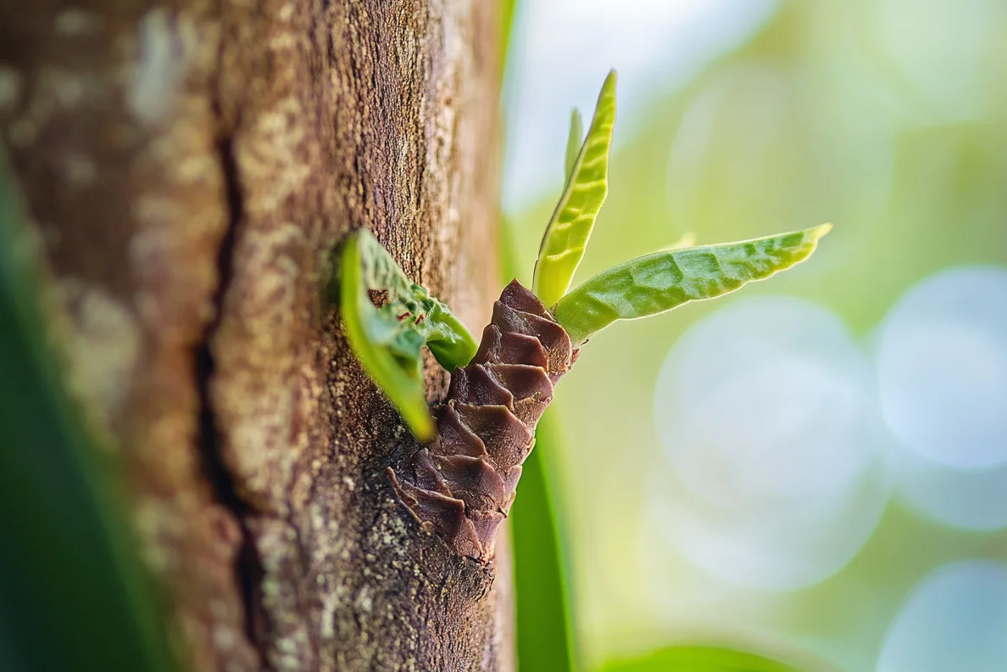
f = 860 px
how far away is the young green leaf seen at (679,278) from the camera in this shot 2.7 inches.
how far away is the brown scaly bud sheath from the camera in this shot 2.6 inches.
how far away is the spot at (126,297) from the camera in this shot 1.9 inches.
